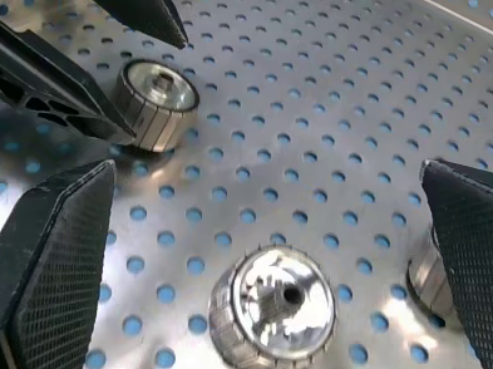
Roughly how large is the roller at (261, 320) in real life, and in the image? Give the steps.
Physical span ≈ 4.1 cm
Endpoints: (217, 349), (325, 280)
Span in pixels = sqrt((325 - 217)^2 + (349 - 280)^2) = 128 px
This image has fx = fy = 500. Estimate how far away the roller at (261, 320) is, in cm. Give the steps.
Distance from the camera = focal length * physical span / span in pixels = 500 * 4.1 / 128 = 16.0 cm
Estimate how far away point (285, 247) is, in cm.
16.3
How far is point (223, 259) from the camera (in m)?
0.184
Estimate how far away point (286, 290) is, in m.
0.153
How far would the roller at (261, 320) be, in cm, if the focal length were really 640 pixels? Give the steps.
Distance from the camera = focal length * physical span / span in pixels = 640 * 4.1 / 128 = 20.5 cm
